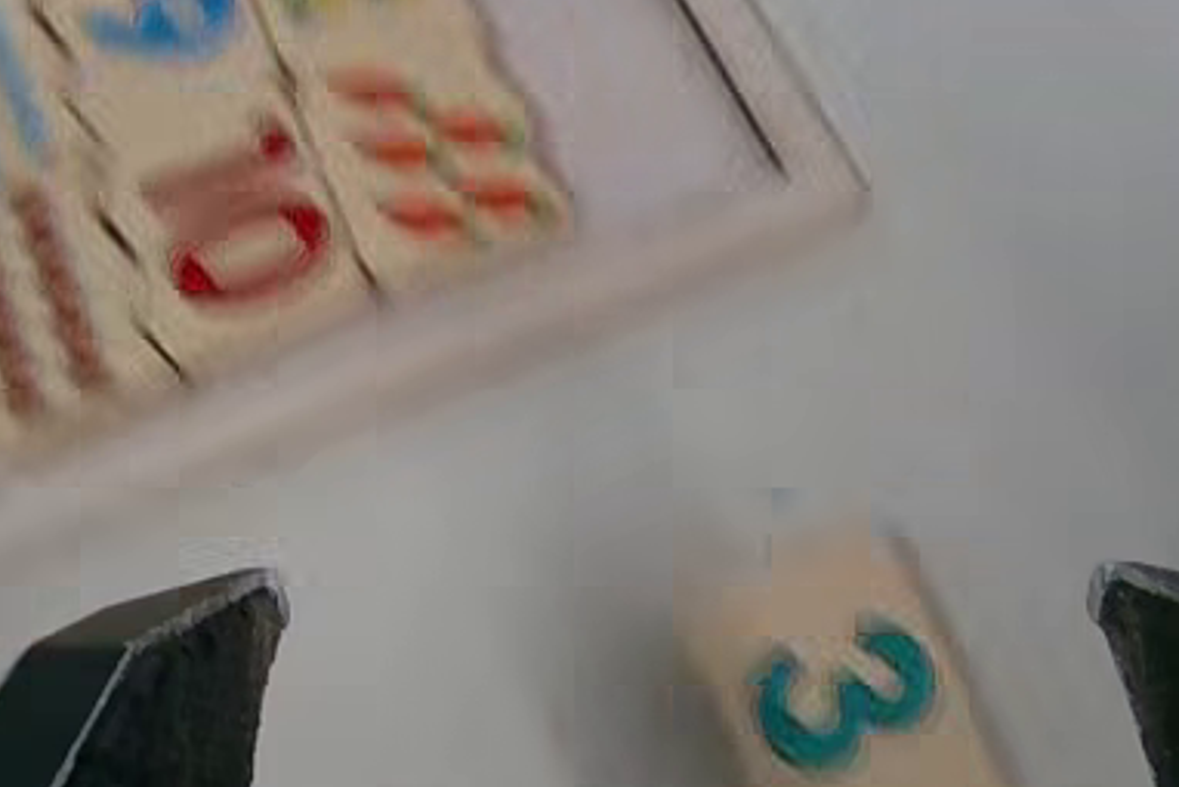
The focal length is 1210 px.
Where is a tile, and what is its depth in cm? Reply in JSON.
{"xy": [427, 137], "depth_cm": 15.9}
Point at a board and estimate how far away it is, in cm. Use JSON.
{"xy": [220, 118], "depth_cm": 16.0}
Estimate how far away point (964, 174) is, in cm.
15.7
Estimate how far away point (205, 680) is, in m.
0.084
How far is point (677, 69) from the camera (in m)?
0.164
